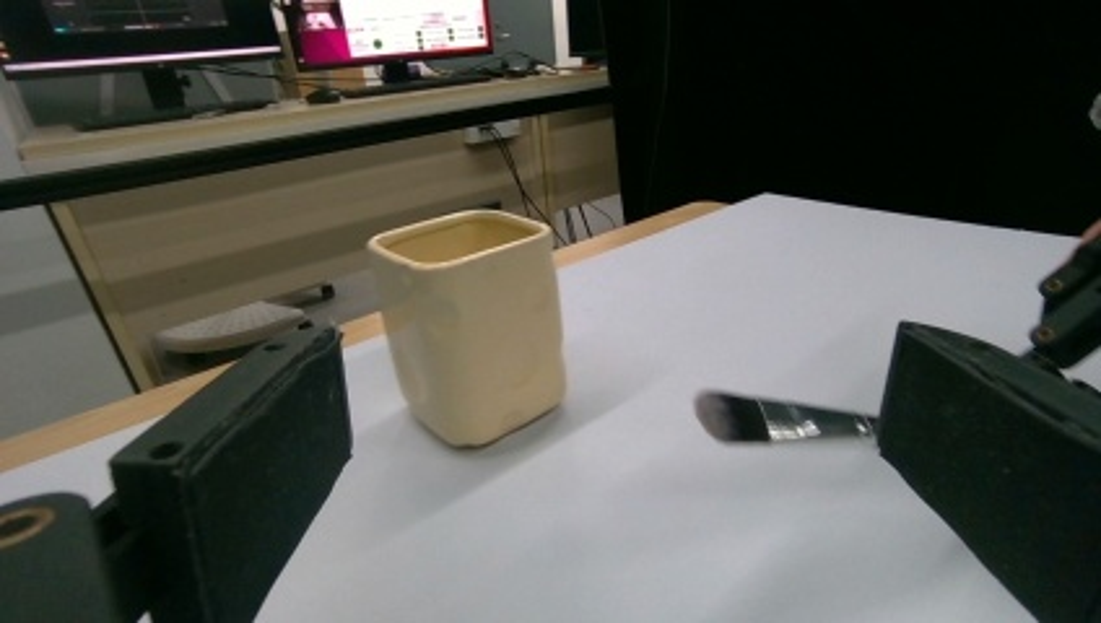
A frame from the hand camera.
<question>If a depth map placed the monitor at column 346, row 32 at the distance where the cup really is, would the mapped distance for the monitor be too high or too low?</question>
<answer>too low</answer>
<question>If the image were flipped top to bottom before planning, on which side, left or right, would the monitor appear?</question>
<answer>left</answer>
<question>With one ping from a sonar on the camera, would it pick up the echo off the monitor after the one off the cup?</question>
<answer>yes</answer>
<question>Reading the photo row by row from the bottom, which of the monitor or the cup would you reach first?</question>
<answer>the cup</answer>
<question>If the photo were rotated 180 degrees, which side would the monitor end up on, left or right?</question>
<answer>right</answer>
